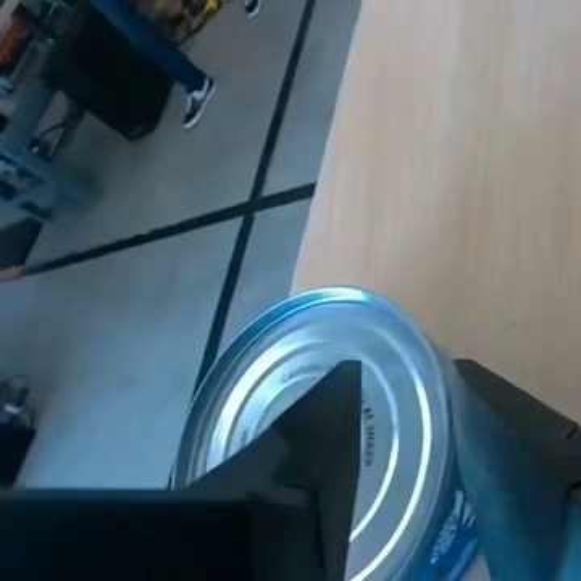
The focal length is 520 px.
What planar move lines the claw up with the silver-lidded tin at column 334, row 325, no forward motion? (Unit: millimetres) Left by 18 mm; up by 2 mm
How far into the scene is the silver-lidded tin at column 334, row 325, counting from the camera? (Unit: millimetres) 134 mm
